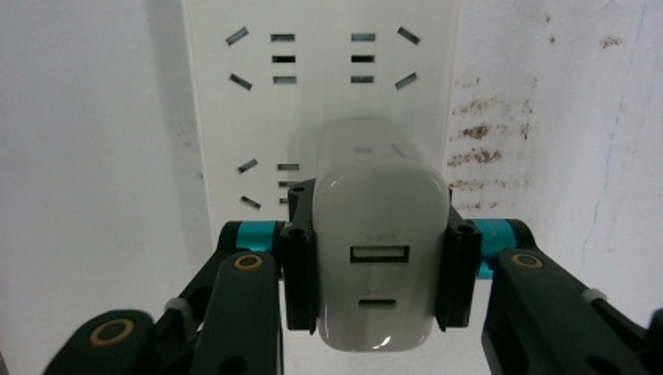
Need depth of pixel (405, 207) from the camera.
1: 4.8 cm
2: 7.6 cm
2
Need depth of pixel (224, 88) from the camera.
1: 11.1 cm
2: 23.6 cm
1
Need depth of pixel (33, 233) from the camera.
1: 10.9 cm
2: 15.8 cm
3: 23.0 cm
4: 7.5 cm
2
